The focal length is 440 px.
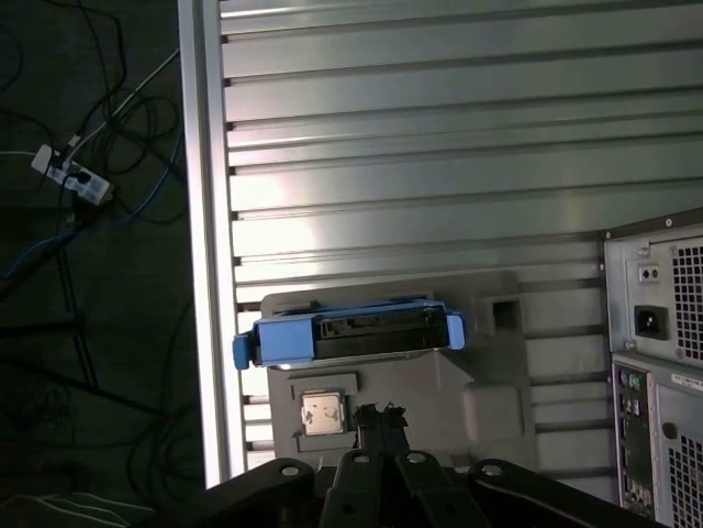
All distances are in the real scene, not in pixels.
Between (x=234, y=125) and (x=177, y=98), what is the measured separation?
98.5cm

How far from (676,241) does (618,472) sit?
0.189 m

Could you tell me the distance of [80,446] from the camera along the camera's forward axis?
118.2 centimetres

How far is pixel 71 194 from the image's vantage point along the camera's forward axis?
1.169 meters

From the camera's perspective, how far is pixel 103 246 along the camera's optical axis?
1197 mm

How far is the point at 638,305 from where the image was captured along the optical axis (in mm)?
332

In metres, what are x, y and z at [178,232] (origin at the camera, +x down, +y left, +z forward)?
(-0.102, 0.478, 1.198)

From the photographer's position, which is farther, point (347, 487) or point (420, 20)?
point (420, 20)

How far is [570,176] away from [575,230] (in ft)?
0.151

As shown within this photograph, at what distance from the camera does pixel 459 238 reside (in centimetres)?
36.9

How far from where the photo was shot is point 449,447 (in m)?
0.357

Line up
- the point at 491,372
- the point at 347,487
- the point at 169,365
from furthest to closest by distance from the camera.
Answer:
the point at 169,365 > the point at 491,372 > the point at 347,487

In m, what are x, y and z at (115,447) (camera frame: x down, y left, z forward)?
(0.486, 0.646, 1.181)

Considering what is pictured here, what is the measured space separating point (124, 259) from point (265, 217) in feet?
3.245

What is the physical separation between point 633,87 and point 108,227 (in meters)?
1.239

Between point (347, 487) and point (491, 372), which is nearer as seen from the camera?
point (347, 487)

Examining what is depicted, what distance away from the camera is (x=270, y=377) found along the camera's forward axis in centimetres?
36.3

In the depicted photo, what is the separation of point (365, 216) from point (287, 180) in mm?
74

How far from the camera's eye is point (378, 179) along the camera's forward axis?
37.3 centimetres

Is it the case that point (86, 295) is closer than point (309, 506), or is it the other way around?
point (309, 506)

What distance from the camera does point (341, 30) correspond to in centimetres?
37.8

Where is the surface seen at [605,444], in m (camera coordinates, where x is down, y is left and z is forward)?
(0.146, -0.213, 0.360)

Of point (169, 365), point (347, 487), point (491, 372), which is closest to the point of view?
point (347, 487)
